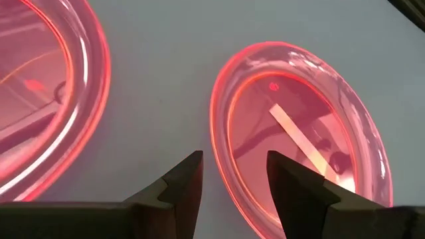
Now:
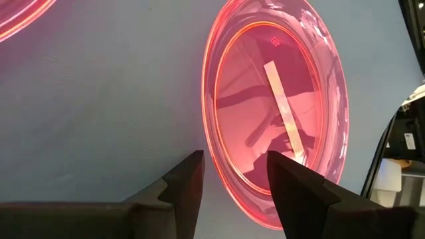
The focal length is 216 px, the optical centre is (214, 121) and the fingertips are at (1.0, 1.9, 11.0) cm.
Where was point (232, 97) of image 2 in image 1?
[246, 145]
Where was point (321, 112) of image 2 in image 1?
[345, 133]
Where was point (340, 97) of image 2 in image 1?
[359, 115]
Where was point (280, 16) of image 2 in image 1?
[266, 66]
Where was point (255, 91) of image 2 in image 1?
[267, 132]
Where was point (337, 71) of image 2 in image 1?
[346, 91]
